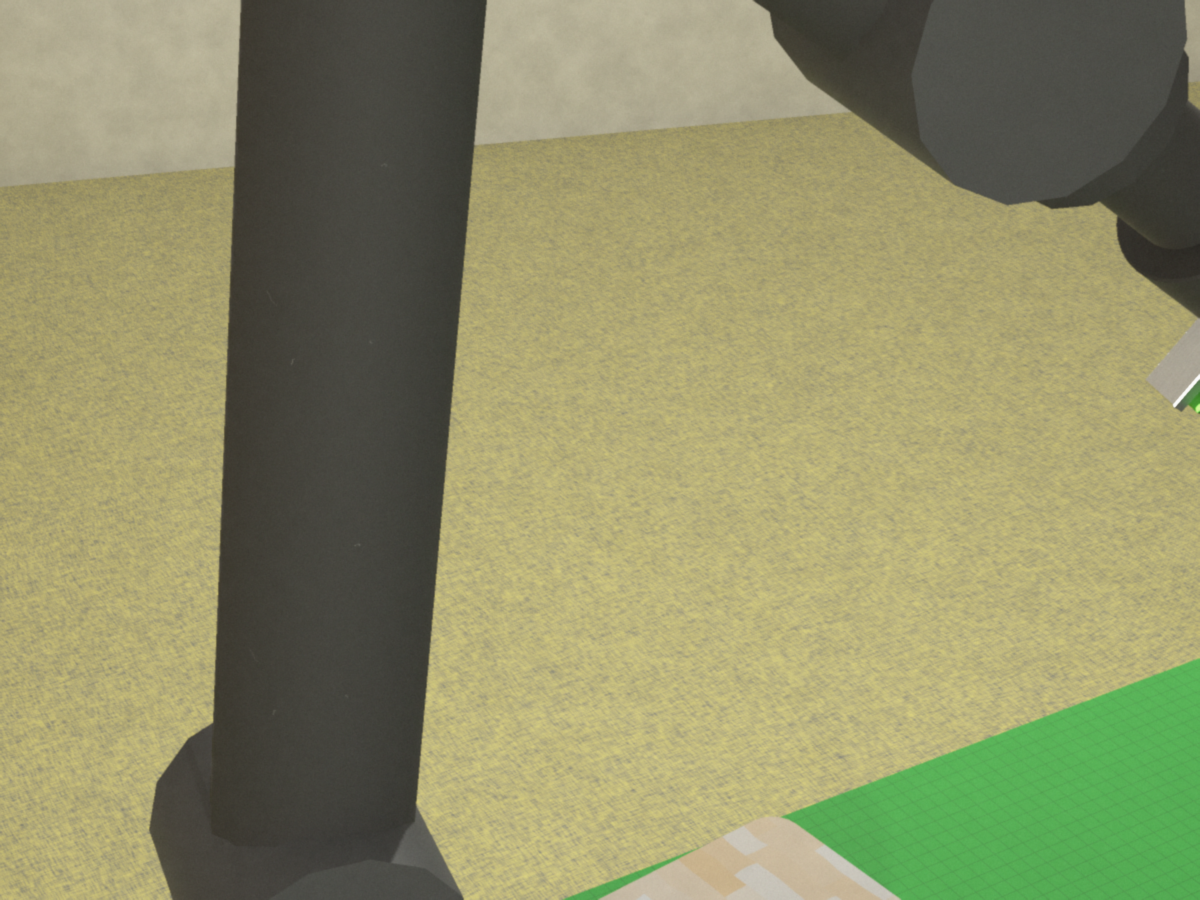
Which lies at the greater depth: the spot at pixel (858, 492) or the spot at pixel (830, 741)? the spot at pixel (858, 492)
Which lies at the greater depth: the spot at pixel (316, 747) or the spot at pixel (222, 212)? the spot at pixel (222, 212)
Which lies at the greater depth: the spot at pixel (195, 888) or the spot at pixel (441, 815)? the spot at pixel (441, 815)
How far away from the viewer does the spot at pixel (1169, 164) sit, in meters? around 0.73 metres
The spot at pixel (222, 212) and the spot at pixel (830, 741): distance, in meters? around 1.71 metres
